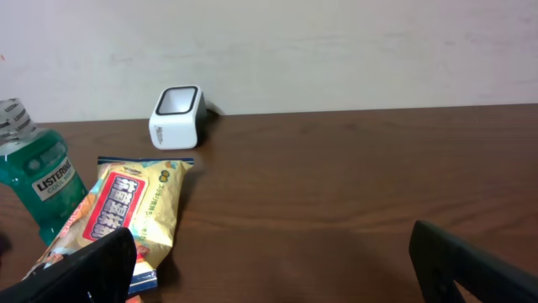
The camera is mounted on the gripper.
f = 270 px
| the chips bag seen at 131,200 from gripper fingertips (cm) | 28.4 |
